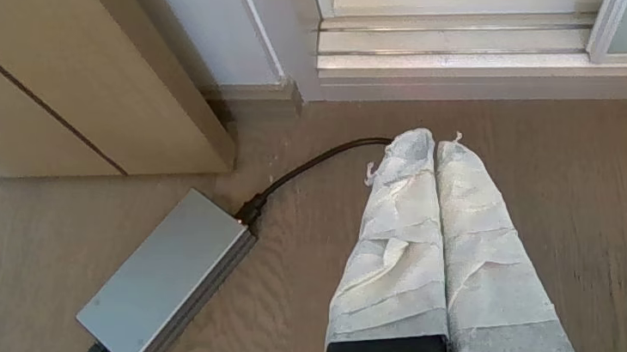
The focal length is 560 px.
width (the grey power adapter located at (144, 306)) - 10.9 centimetres
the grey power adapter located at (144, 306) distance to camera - 66.3 centimetres
